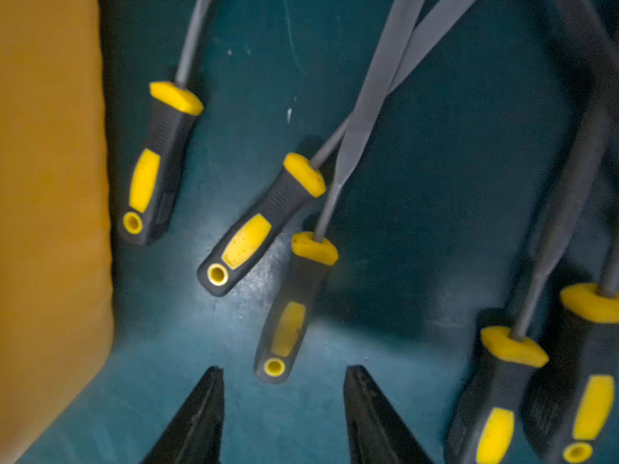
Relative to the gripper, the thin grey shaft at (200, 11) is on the left.
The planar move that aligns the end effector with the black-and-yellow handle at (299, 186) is 0.9 cm right and 5.6 cm up.
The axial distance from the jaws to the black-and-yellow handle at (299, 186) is 3.0 cm.
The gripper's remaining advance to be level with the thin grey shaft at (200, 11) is 5.5 cm.
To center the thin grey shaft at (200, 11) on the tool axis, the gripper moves 2.5 cm left and 10.6 cm up.
